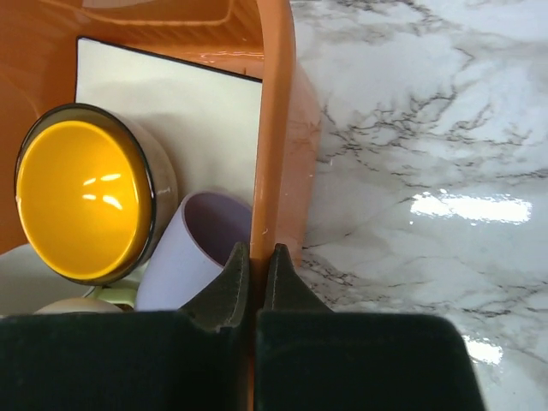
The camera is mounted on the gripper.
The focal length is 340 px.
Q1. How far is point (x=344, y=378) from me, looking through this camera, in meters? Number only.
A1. 0.030

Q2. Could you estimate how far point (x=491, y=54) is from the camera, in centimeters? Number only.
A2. 23.2

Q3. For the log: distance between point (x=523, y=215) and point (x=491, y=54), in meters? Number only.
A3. 0.115

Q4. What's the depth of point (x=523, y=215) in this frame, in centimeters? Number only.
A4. 23.3

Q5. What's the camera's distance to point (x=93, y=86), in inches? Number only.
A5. 11.6

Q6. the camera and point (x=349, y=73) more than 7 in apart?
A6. yes

